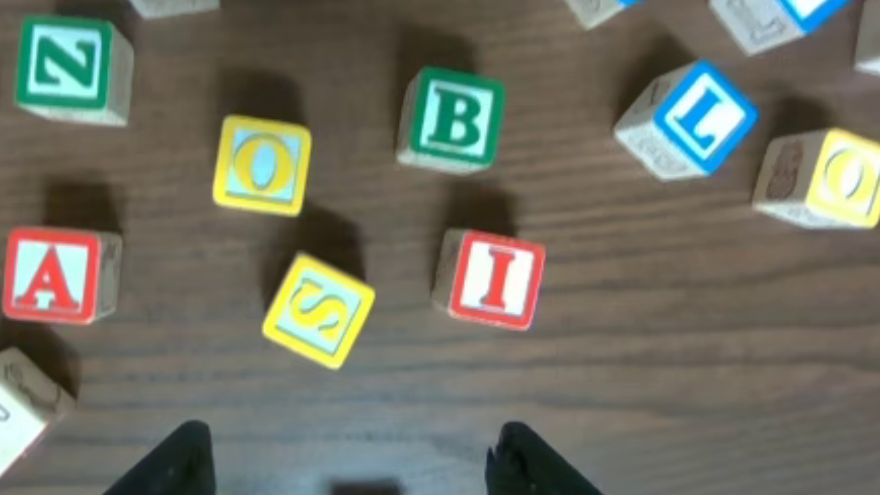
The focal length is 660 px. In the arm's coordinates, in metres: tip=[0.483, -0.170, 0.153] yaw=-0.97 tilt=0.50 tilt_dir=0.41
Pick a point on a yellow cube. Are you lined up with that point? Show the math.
Yellow cube: pixel (317, 315)
Where the gripper would land: (305, 341)
Offset right in the image ≈ 0.005 m
Offset up in the image ≈ 0.009 m
Image right, in the arm's axes = (cos(yaw), sin(yaw)) = (cos(-0.97), sin(-0.97)) = (0.565, -0.825)
Image up, in the arm's axes = (-sin(yaw), cos(yaw)) = (0.825, 0.565)
Move = offset right × image right + offset up × image up = 0.005 × (0.565, -0.825) + 0.009 × (0.825, 0.565) = (0.010, 0.001) m
New position = tip + move = (0.483, -0.170) + (0.010, 0.001) = (0.493, -0.169) m
Distance to move = √(0.010² + 0.001²) = 0.010 m
Lined up (within 0.02 m)? 0.010 < 0.02, so yes
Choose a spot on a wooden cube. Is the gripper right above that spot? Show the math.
Wooden cube: pixel (7, 402)
Where the gripper would land: (305, 341)
Offset right in the image ≈ -0.096 m
Offset up in the image ≈ -0.019 m
Image right, in the arm's axes = (cos(yaw), sin(yaw)) = (cos(-0.97), sin(-0.97)) = (0.565, -0.825)
Image up, in the arm's axes = (-sin(yaw), cos(yaw)) = (0.825, 0.565)
Move = offset right × image right + offset up × image up = -0.096 × (0.565, -0.825) + (-0.019) × (0.825, 0.565) = (-0.070, 0.068) m
New position = tip + move = (0.483, -0.170) + (-0.070, 0.068) = (0.413, -0.102) m
Distance to move = √((-0.070)² + 0.068²) = 0.098 m
Lined up (within 0.02 m)? 0.098 ≥ 0.02, so no
